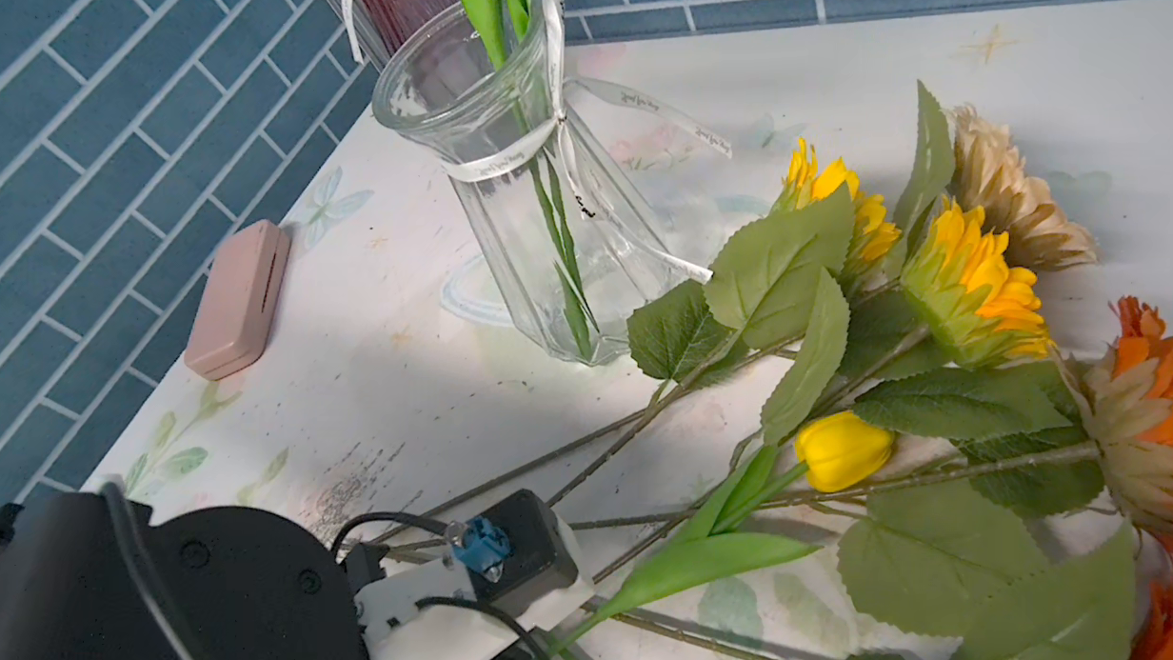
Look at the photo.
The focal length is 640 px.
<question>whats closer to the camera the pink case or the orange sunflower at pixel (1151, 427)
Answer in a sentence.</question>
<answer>The orange sunflower sits closer.</answer>
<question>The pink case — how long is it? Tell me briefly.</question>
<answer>Maybe 156mm.</answer>
